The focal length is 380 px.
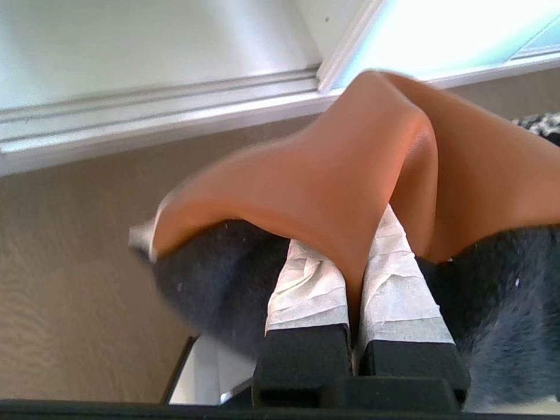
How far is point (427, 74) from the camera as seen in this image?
113.8 cm

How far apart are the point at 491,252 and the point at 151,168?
2.913 ft

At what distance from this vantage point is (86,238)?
0.81m

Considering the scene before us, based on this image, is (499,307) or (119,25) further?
(119,25)

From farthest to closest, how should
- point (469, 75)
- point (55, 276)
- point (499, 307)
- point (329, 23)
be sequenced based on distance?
point (469, 75)
point (329, 23)
point (55, 276)
point (499, 307)

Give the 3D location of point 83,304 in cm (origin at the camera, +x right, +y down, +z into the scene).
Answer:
(-38.2, 18.4, 76.8)

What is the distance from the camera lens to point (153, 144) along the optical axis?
0.92 metres

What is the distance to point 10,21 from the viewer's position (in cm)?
83.7

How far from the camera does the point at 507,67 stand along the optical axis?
1.33 metres

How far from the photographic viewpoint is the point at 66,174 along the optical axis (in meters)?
0.85

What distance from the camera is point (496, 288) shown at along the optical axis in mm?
109

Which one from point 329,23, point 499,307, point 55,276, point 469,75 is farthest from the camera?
point 469,75

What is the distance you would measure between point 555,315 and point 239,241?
0.11 metres

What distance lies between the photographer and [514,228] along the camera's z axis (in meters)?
0.12

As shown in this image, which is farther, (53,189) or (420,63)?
(420,63)

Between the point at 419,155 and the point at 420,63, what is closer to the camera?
the point at 419,155

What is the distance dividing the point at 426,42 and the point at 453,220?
3.187ft

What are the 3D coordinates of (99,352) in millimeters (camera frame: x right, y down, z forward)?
(-343, 271, 745)

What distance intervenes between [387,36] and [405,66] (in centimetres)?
20.1

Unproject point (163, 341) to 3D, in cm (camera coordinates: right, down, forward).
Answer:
(-23.6, 26.8, 78.9)

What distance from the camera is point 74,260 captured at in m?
0.79

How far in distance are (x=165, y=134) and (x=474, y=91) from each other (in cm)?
109.3

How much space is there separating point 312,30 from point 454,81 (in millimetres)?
535
